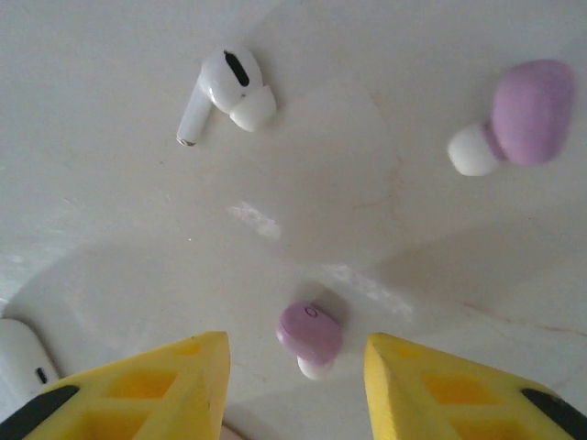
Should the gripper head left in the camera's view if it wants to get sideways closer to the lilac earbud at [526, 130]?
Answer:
no
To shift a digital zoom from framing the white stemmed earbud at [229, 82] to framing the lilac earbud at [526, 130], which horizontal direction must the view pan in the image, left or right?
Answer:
right
